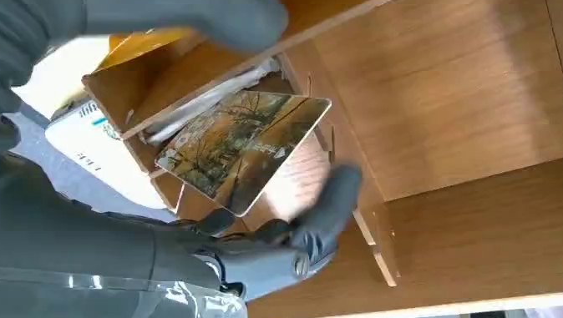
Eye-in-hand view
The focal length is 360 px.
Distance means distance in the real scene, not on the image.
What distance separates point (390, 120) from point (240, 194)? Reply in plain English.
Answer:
Between point (390, 120) and point (240, 194), the distance is 11.1 centimeters.
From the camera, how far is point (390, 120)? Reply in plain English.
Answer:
From the lens, point (390, 120) is about 20.0 centimeters away.
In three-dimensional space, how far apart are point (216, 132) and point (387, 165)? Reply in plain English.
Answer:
The direct distance between point (216, 132) and point (387, 165) works out to 10.8 centimeters.
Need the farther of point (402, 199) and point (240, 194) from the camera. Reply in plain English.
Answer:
Of point (402, 199) and point (240, 194), the more remote from the camera is point (402, 199).
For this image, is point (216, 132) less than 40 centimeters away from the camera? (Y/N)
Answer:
Y
